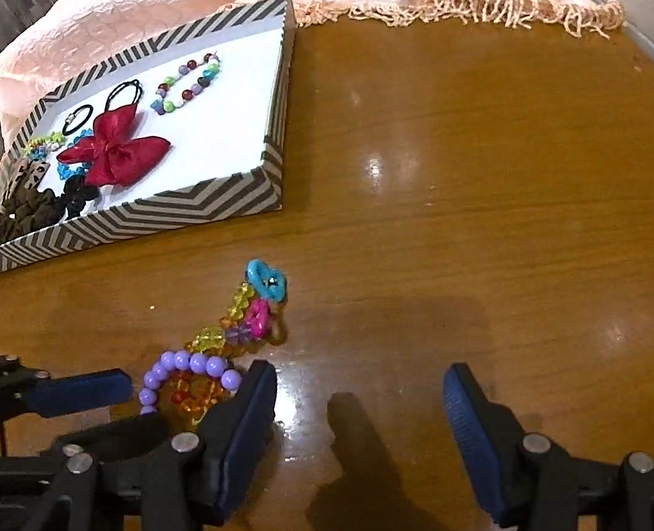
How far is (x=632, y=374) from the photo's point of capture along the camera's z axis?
0.125 metres

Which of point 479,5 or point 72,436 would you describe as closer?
point 72,436

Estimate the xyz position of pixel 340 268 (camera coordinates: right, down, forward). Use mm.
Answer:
(7, 1, 184)

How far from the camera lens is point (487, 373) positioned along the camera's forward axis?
14.5 cm

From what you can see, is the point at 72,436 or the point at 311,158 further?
the point at 311,158

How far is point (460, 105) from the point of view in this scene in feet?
0.716

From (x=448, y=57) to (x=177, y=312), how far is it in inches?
10.23

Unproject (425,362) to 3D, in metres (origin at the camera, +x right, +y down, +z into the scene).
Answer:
(0.042, 0.042, 0.154)

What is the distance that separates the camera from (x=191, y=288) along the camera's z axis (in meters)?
0.199

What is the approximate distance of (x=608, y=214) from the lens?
162 millimetres

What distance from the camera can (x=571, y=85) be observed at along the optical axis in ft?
0.687

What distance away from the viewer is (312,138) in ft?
0.754

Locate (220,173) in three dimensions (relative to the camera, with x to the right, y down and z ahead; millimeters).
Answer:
(-70, -60, 232)

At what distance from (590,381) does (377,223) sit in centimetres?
13.2

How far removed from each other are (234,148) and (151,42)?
8.06 inches

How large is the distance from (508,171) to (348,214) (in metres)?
0.094

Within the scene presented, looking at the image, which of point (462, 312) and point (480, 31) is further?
point (480, 31)

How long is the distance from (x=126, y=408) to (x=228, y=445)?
136 millimetres

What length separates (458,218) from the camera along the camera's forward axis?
0.182 metres

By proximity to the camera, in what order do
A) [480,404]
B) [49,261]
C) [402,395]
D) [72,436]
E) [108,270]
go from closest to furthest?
[480,404], [72,436], [402,395], [108,270], [49,261]

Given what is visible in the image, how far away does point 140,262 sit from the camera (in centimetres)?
21.7

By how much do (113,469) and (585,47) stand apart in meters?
0.398

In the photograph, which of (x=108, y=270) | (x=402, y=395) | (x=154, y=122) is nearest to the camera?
(x=402, y=395)
